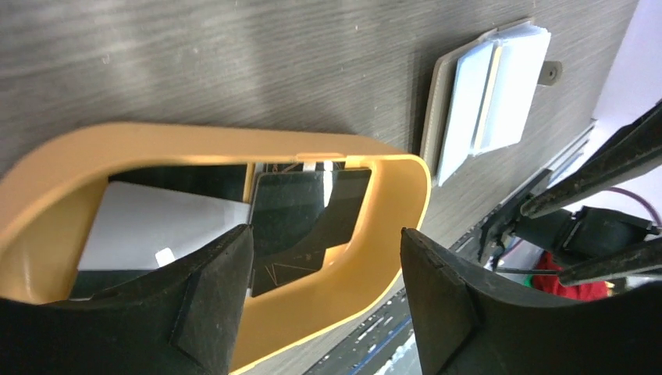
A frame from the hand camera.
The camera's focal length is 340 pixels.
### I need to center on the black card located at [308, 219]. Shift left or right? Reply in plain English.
To bring the tool in line with the black card located at [308, 219], nudge it left.

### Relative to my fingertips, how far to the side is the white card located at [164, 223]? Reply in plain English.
The lateral move that lines the hand up with the white card located at [164, 223] is 6.5 cm left.

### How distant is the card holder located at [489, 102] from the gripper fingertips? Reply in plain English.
Measured from the fingertips, the card holder located at [489, 102] is 19.6 cm away.

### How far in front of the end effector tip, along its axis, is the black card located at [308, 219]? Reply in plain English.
Only counting the approach direction, the black card located at [308, 219] is forward of the fingertip plane by 2.9 cm.

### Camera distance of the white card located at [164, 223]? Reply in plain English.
Along the camera's viewing axis, the white card located at [164, 223] is 13.6 cm out.

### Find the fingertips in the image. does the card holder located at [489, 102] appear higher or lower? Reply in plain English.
In the image, the card holder located at [489, 102] appears higher than the fingertips.

